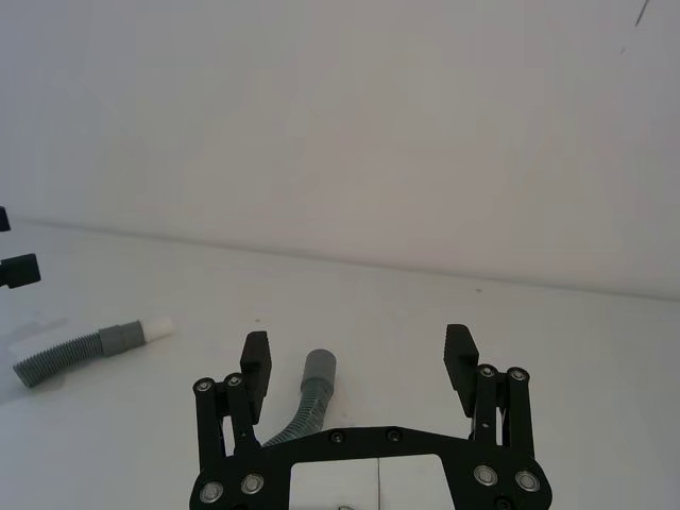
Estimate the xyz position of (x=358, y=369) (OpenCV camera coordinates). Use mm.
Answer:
(17, 117, 426)

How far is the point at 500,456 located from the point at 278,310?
0.402 metres

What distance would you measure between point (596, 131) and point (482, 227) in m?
0.178

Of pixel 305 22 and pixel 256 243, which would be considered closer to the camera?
pixel 305 22

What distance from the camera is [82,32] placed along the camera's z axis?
539mm

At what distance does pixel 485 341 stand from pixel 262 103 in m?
0.405

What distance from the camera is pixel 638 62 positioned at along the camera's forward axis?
45.9cm

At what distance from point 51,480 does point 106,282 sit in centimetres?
27.1

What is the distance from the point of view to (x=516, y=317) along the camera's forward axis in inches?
20.08

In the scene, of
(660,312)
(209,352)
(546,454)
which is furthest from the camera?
(660,312)

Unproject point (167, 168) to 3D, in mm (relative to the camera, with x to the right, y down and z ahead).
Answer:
(-260, -129, 619)

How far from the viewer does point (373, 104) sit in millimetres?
524

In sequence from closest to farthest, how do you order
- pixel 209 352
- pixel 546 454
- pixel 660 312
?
pixel 546 454, pixel 209 352, pixel 660 312

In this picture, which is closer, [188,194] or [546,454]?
[546,454]

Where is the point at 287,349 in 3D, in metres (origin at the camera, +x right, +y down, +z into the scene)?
(-0.058, 0.100, 0.443)

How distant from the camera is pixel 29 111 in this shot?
0.607m

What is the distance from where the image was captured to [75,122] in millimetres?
605

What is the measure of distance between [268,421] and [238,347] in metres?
0.101

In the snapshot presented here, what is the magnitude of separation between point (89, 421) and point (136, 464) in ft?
0.226

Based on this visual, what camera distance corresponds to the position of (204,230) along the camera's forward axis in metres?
0.660

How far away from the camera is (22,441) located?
33.9cm

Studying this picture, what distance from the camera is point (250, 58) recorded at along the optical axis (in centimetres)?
52.1
